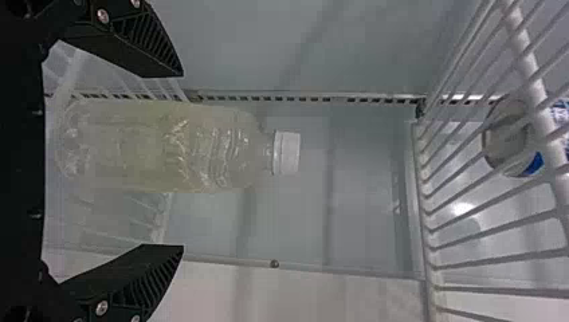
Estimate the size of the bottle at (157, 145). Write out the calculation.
Physical size ~ 15.1 cm
Edge pixels: (58, 143), (298, 149)
Size in the image = sqrt((298 - 58)**2 + (149 - 143)**2) = 240 px
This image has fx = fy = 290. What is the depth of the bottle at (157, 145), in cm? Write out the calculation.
Distance from the camera = focal length * physical size / size in the image = 290 * 15.1 / 240 = 18.2 cm
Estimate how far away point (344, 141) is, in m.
0.36
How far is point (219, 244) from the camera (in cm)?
33.1
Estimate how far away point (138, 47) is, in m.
0.14
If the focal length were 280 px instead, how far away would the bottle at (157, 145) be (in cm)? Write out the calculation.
Distance from the camera = focal length * physical size / size in the image = 280 * 15.1 / 240 = 17.6 cm
